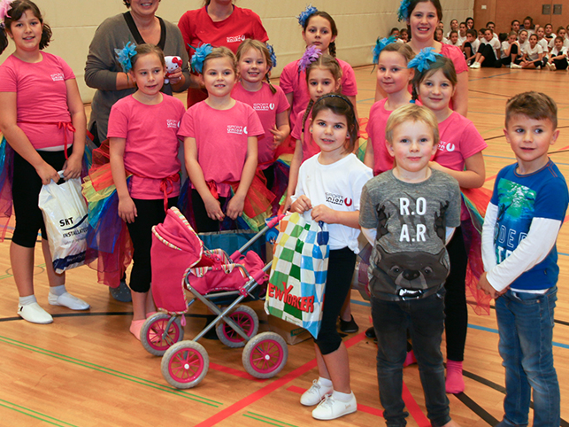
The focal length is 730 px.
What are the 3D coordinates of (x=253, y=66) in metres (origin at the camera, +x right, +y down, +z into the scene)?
(-0.14, -0.68, 3.34)

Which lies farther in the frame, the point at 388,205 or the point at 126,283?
the point at 126,283

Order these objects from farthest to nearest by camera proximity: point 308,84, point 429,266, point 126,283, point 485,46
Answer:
1. point 485,46
2. point 126,283
3. point 308,84
4. point 429,266

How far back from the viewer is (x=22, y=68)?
10.9 feet

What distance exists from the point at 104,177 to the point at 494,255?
1.85 meters

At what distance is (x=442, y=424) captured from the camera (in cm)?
249

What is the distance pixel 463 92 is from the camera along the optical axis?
312 cm

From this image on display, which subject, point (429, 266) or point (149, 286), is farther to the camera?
point (149, 286)

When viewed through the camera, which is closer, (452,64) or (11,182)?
(452,64)

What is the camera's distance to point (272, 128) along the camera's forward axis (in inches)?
136

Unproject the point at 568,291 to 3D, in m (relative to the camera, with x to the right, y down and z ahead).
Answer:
(1.49, 0.41, 3.83)

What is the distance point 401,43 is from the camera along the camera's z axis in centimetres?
304

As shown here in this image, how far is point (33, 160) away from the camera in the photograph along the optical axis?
10.9ft

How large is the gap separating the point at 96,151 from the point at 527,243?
211 centimetres

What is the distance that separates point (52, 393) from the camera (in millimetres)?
2793

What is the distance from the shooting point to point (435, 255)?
7.63ft

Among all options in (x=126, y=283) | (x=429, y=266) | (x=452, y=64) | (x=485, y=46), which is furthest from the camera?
(x=485, y=46)

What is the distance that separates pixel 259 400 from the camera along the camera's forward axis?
9.03 ft

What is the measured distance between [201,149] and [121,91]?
61cm

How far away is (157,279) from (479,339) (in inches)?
58.3

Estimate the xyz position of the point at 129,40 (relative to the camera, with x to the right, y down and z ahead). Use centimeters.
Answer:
(-75, -84, 349)

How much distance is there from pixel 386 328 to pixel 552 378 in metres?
0.54

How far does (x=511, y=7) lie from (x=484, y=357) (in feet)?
56.5
